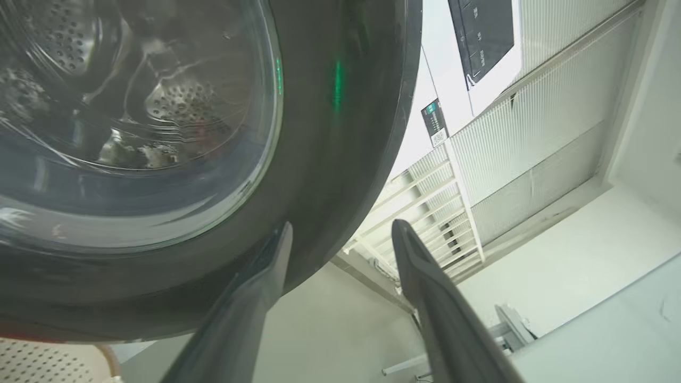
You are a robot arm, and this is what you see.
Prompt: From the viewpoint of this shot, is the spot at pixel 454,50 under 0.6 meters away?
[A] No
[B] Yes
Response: B

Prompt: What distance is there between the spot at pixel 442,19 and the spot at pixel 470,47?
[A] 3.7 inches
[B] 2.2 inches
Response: B

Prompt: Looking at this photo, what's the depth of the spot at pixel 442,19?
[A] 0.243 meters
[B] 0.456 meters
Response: A

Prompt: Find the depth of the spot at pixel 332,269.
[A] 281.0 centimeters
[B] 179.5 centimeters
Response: B

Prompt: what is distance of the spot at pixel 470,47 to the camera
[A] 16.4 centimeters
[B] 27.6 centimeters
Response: B

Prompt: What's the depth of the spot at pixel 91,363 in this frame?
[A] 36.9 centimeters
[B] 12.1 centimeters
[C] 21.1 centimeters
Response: A

